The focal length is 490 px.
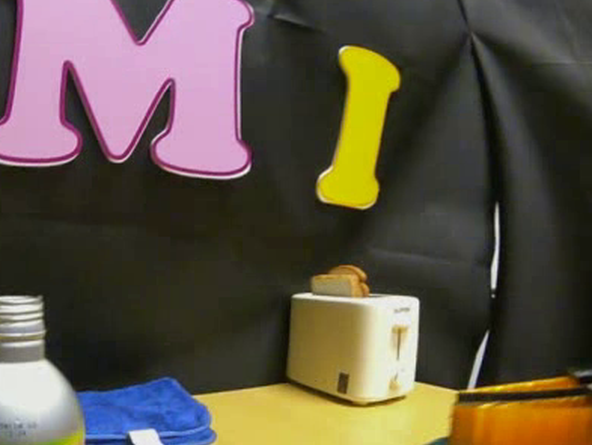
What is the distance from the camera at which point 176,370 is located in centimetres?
60.0

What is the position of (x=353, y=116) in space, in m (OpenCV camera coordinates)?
(0.107, -0.191, 0.788)

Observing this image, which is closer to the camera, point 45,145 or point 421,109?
point 45,145

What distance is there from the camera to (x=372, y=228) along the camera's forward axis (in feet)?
2.628

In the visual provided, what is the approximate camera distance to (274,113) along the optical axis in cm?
69.4

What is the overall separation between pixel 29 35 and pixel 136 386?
1.672 ft

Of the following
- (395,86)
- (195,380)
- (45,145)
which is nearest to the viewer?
(45,145)

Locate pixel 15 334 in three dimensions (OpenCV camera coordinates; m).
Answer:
(-0.113, 0.052, 0.168)

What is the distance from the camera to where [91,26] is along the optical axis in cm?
50.8

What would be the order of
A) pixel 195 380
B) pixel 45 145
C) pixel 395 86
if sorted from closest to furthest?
pixel 45 145
pixel 195 380
pixel 395 86

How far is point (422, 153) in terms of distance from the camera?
86.5cm

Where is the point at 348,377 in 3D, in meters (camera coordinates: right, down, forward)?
(0.087, 0.231, 0.644)

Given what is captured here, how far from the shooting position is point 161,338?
58.3 cm

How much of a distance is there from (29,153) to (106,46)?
183 mm

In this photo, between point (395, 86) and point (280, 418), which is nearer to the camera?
point (280, 418)

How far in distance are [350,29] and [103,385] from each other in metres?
0.749

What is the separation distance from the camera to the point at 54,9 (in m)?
0.480

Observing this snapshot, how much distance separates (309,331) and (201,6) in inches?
21.05

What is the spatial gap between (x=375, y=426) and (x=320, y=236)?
1.052 feet

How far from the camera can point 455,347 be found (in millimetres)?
898

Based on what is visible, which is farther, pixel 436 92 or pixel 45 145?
pixel 436 92

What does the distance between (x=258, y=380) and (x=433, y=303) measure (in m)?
0.373

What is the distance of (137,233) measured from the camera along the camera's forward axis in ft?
1.825
